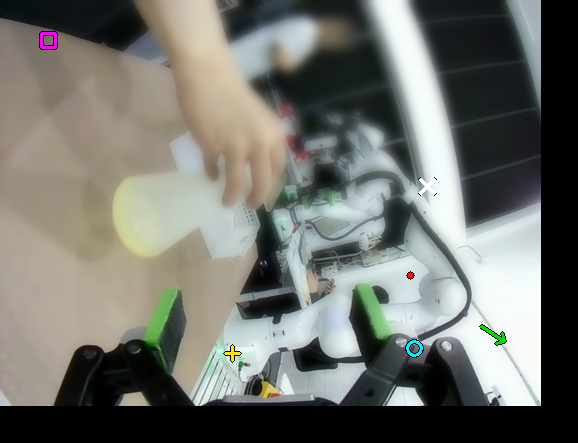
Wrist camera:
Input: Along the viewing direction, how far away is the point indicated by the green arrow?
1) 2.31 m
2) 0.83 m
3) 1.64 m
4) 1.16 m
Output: 1
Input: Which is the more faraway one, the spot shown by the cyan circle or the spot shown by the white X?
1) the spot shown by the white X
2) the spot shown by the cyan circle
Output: 1
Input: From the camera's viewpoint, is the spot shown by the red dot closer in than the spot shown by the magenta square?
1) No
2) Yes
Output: 1
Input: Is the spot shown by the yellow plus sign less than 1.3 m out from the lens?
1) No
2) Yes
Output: 2
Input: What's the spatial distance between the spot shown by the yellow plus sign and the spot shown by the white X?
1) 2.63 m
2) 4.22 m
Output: 2
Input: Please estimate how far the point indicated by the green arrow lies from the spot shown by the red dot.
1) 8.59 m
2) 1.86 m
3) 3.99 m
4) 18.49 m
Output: 2
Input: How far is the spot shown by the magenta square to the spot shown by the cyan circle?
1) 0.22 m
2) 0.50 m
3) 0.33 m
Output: 2
